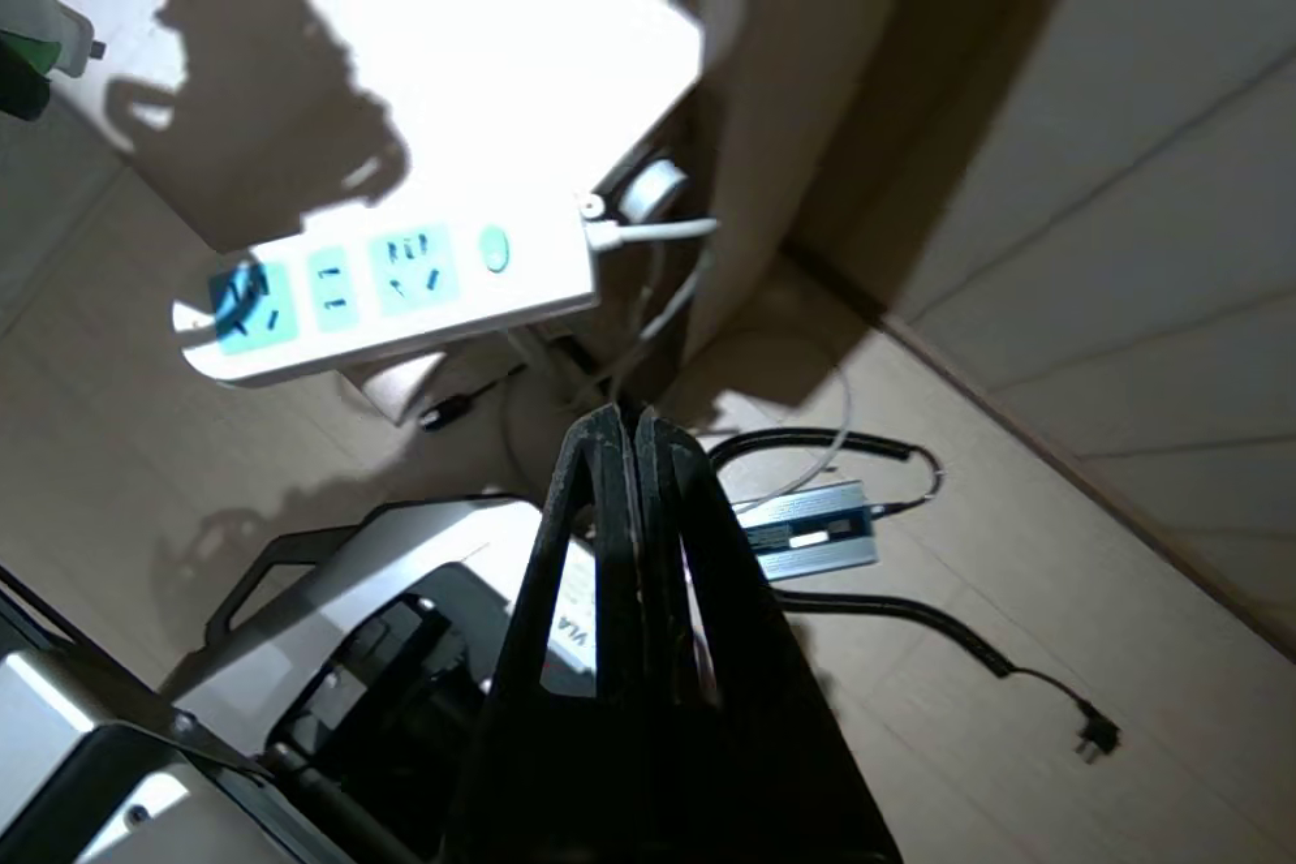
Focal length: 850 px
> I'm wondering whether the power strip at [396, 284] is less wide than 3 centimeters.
No.
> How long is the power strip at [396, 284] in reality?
16 centimeters.
